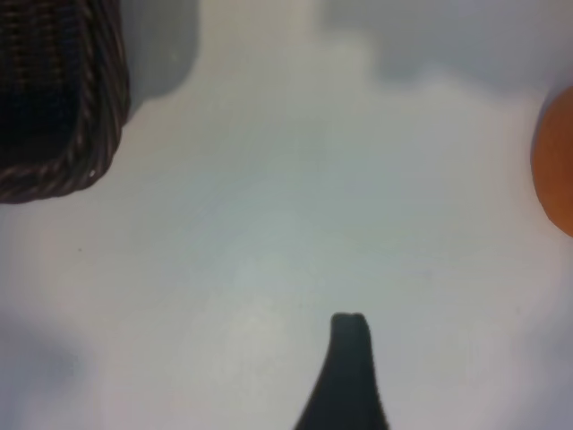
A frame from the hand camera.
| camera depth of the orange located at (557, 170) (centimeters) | 21.0 |
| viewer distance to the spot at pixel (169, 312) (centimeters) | 23.6 |
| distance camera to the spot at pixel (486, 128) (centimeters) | 22.3 |
